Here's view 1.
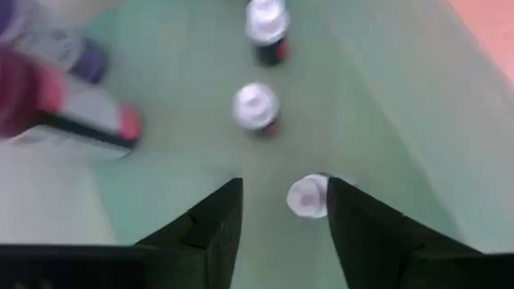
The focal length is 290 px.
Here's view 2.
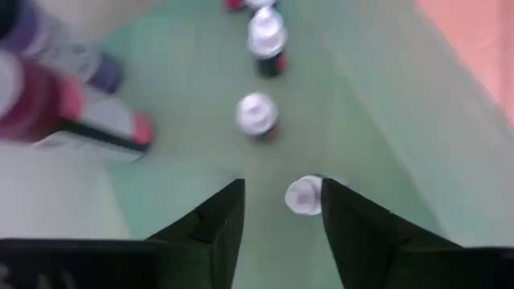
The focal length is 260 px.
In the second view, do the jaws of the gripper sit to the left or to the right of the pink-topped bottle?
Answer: right
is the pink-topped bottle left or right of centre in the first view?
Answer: left
